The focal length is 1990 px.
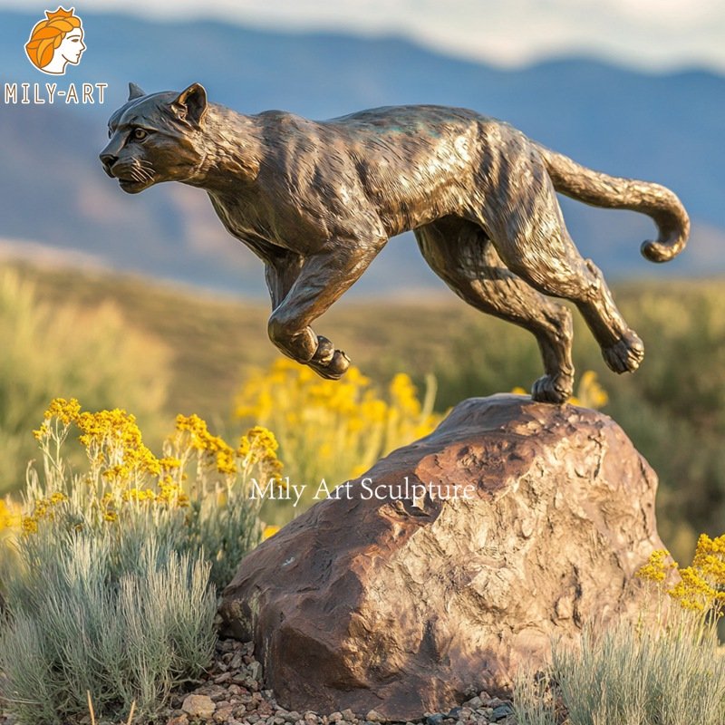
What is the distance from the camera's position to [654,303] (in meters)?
24.2

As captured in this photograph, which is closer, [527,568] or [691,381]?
[527,568]

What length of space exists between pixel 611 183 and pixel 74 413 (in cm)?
252

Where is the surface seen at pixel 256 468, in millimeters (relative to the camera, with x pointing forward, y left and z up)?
(12922, 691, -691)

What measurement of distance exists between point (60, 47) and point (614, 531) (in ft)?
17.0

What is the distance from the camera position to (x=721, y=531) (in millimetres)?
19266

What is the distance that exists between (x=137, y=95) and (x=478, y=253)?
6.54 ft

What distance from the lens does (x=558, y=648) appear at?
7223mm

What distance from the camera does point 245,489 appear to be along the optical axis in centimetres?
909

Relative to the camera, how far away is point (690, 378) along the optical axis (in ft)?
72.3

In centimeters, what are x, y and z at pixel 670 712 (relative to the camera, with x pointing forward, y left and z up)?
(620, -96, -109)

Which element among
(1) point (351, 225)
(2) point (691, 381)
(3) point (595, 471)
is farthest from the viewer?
(2) point (691, 381)

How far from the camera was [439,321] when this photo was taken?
149 ft

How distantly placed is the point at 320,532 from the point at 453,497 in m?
0.54

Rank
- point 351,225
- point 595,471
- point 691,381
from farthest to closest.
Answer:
point 691,381 → point 595,471 → point 351,225

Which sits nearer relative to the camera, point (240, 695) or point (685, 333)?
point (240, 695)

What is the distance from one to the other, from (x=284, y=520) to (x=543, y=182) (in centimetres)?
586

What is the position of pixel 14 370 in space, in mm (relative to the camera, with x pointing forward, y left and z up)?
(17328, 3024, -67)

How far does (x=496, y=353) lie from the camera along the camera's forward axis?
2161 centimetres

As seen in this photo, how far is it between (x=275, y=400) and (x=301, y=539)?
679 centimetres

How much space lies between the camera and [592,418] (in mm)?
8617

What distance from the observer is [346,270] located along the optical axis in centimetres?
694
